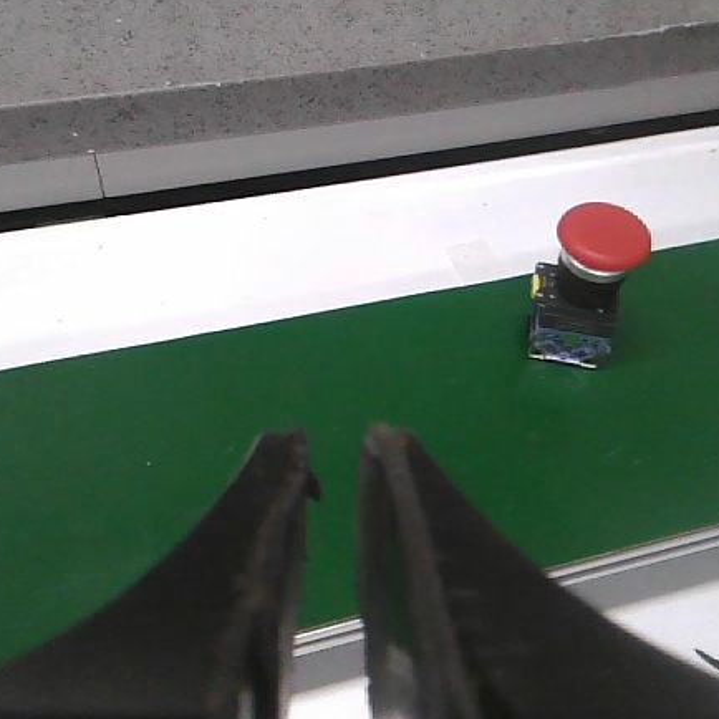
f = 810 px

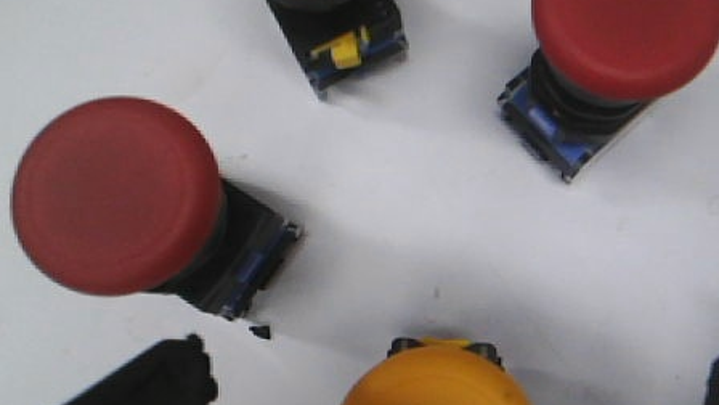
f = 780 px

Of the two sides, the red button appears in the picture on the left.
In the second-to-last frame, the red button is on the right.
